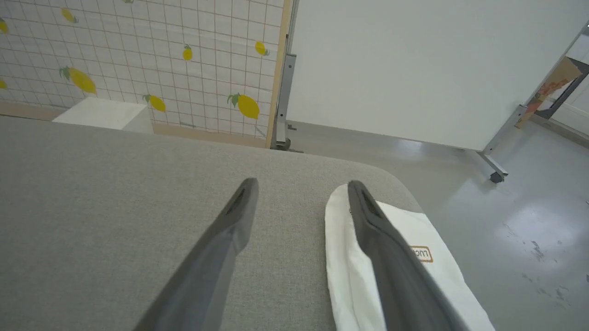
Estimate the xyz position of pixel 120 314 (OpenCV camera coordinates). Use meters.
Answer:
(-0.144, 0.124, 0.181)

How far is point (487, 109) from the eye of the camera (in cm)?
106.0

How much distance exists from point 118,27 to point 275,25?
484 millimetres

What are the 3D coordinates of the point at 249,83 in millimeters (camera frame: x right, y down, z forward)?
(-158, -287, 797)

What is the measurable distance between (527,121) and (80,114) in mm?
3199

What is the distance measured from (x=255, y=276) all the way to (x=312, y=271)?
62 millimetres

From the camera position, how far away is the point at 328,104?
103.5 centimetres

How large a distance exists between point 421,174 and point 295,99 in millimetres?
705

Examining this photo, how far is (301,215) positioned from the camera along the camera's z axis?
304 millimetres

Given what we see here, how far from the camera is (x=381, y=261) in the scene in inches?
2.78

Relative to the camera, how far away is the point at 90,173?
11.22 inches

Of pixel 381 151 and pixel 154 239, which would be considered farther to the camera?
pixel 381 151

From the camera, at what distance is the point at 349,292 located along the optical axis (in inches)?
8.77

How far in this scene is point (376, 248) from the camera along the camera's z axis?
0.076 m

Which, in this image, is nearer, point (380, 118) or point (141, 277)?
point (141, 277)

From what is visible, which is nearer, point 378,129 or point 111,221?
point 111,221

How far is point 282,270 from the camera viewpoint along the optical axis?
0.240 m
